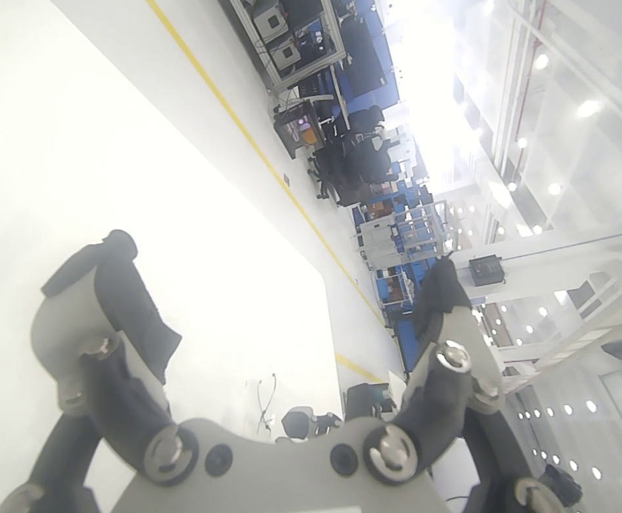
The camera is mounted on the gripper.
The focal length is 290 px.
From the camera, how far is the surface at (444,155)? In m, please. 6.272 m
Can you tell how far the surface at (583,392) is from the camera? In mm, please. 6404 mm
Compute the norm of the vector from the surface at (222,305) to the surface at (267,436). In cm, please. 23.9 cm
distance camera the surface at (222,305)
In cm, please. 47.5 cm
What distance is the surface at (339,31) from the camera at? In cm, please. 291.5 cm
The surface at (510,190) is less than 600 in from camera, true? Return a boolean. true
